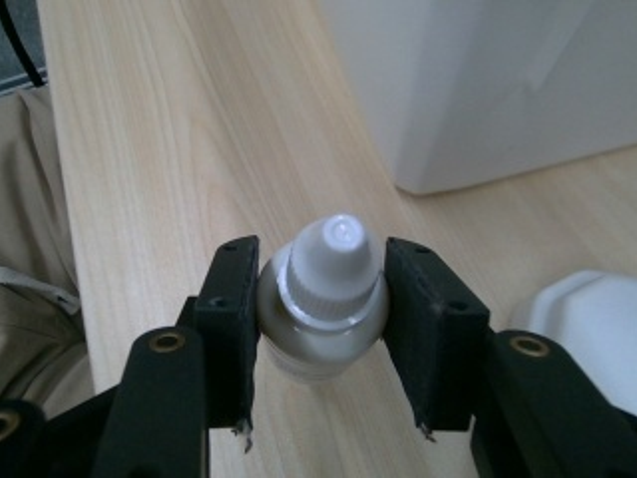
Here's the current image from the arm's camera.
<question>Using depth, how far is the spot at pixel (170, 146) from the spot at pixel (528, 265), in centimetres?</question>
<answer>17 centimetres</answer>
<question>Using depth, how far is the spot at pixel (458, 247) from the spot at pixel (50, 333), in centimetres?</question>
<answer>27 centimetres</answer>
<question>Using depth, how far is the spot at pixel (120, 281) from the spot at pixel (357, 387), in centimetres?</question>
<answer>11 centimetres</answer>
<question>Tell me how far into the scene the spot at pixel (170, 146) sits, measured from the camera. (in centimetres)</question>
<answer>21 centimetres</answer>
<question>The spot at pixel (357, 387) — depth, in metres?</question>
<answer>0.16 metres</answer>
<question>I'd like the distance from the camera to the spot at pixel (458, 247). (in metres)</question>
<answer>0.18 metres</answer>
